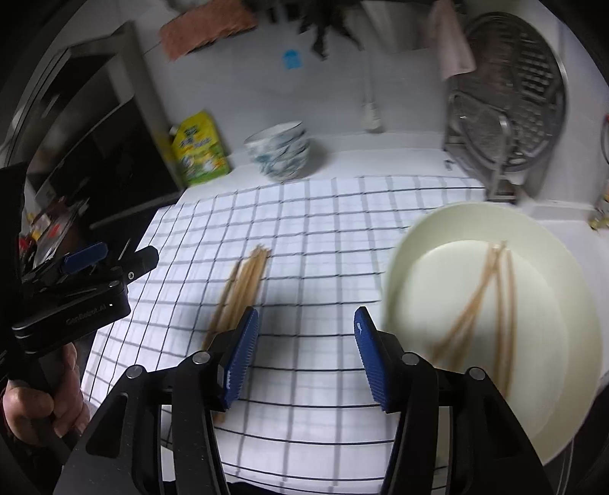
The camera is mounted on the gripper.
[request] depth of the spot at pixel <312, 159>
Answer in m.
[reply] 0.499 meters
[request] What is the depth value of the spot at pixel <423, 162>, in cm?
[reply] 43.4 centimeters
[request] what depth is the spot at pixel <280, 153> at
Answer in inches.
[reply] 15.3 inches
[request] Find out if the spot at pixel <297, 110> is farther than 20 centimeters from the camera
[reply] Yes
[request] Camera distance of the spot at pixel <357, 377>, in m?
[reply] 0.210 meters
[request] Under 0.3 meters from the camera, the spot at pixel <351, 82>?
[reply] No
